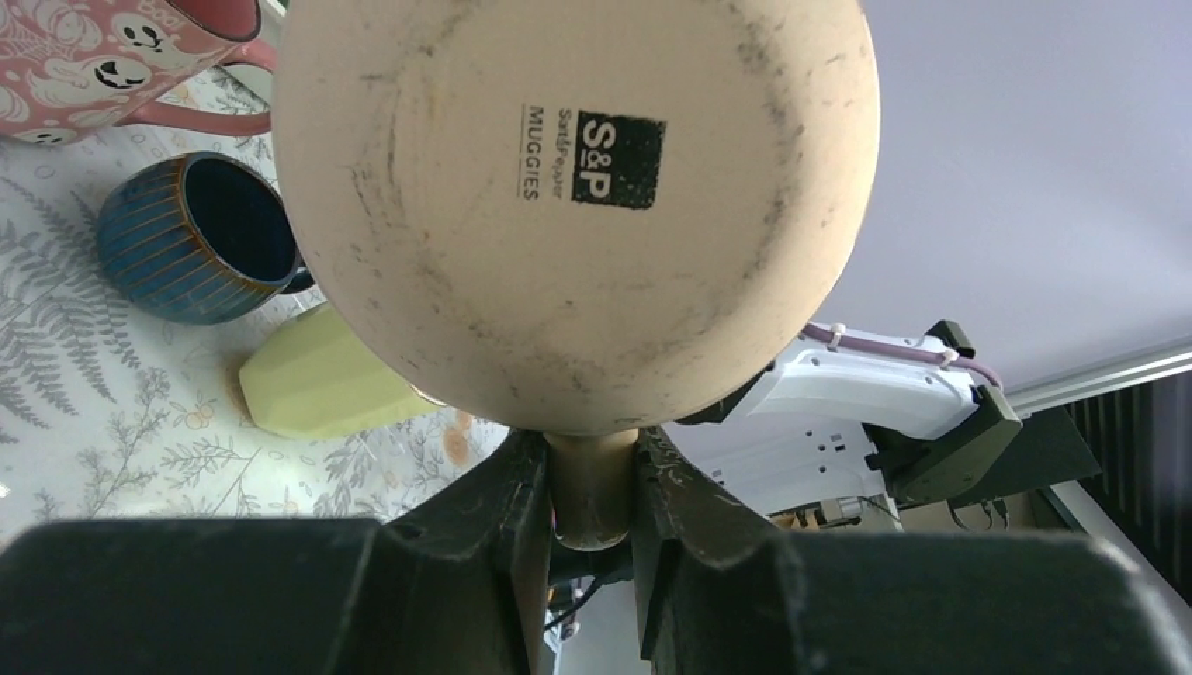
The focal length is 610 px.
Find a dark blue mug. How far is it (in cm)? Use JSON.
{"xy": [200, 256], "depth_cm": 28.5}
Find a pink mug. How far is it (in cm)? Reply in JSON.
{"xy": [97, 55], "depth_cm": 24.9}
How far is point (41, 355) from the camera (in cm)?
26.2
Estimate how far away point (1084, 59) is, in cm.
63.0
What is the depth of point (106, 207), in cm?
29.3
